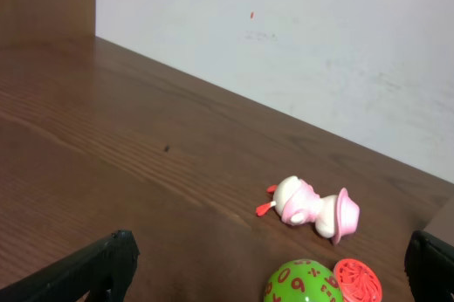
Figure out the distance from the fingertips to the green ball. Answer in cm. I estimate 14.4 cm.
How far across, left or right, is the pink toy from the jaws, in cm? Should be 4.2 cm right.
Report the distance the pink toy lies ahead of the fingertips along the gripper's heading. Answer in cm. Approx. 19.7 cm.
